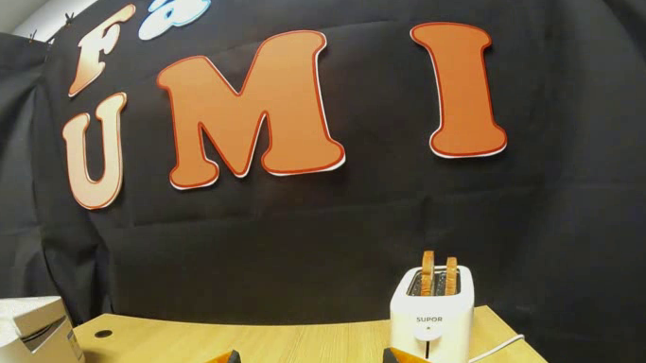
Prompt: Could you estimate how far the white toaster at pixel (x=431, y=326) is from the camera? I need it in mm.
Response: Around 325 millimeters

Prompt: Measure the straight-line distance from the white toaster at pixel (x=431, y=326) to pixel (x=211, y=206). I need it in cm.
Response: Around 46.6 centimeters

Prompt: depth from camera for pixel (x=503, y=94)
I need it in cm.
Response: Around 47.7 centimeters

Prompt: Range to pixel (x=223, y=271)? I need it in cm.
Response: Around 59.0 centimeters

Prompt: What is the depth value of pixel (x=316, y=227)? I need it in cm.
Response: Around 55.2 centimeters

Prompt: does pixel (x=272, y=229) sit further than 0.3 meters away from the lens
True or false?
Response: True

